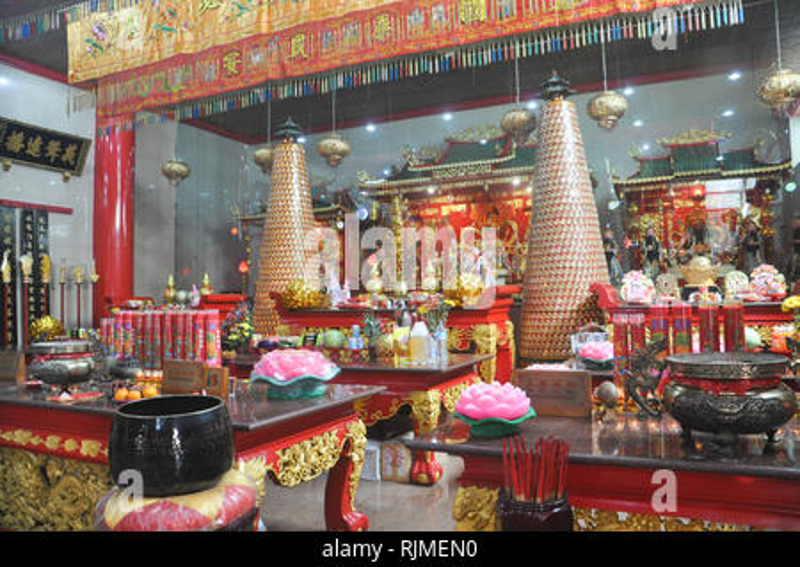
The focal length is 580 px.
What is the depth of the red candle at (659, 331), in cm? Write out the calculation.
Edges: (658, 303), (660, 351)
Physical size ≈ 15.8 cm
Apparent size = sqrt((660 - 658)^2 + (351 - 303)^2) = 48 px
Distance from the camera = focal length * physical size / apparent size = 580 * 15.8 / 48 = 190.9 cm
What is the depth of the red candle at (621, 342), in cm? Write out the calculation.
Edges: (619, 313), (622, 371)
Physical size ≈ 17.4 cm
Apparent size = sqrt((622 - 619)^2 + (371 - 313)^2) = 58 px
Distance from the camera = focal length * physical size / apparent size = 580 * 17.4 / 58 = 174.0 cm
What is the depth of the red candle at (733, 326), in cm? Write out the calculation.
Edges: (732, 301), (734, 351)
Physical size ≈ 15.6 cm
Apparent size = sqrt((734 - 732)^2 + (351 - 301)^2) = 50 px
Distance from the camera = focal length * physical size / apparent size = 580 * 15.6 / 50 = 181.0 cm
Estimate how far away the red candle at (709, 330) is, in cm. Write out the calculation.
Edges: (708, 303), (709, 352)
Physical size ≈ 15.4 cm
Apparent size = sqrt((709 - 708)^2 + (352 - 303)^2) = 49 px
Distance from the camera = focal length * physical size / apparent size = 580 * 15.4 / 49 = 182.3 cm
